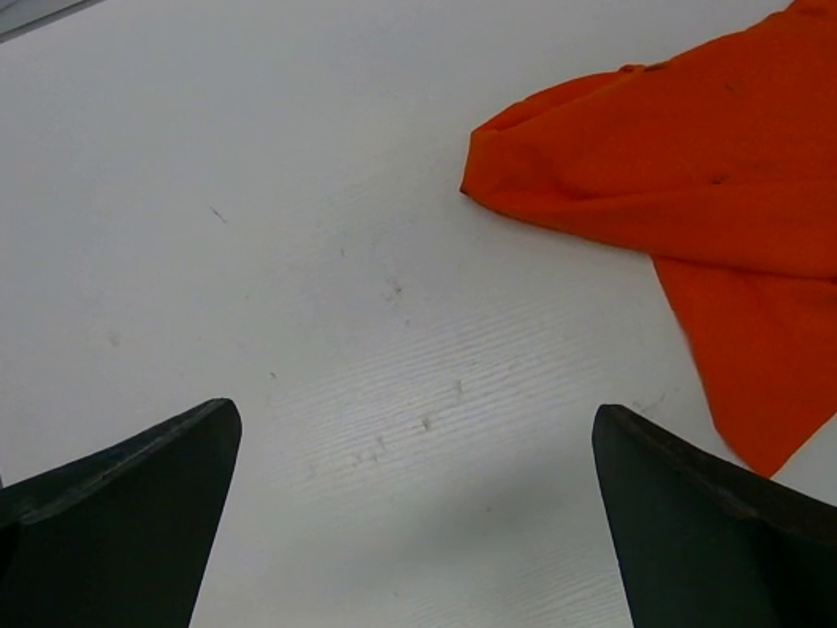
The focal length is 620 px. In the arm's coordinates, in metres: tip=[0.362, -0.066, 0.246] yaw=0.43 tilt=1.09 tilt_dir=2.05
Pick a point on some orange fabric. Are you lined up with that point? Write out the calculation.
Orange fabric: pixel (770, 161)
Going straight down, the gripper lands at: (463, 449)
Error right in the image: about 0.178 m
Error up in the image: about 0.160 m
Image right, in the arm's axes = (cos(yaw), sin(yaw)) = (cos(0.43), sin(0.43)) = (0.909, 0.417)
Image up, in the arm's axes = (-sin(yaw), cos(yaw)) = (-0.417, 0.909)
Move = error right * image right + error up * image up = 0.178 * (0.909, 0.417) + 0.160 * (-0.417, 0.909) = (0.095, 0.220) m
New position = tip + move = (0.362, -0.066) + (0.095, 0.220) = (0.457, 0.154) m
Length of the move = sqrt(0.095^2 + 0.220^2) = 0.240 m
Lined up (within 0.02 m)? 0.240 >= 0.02, so no
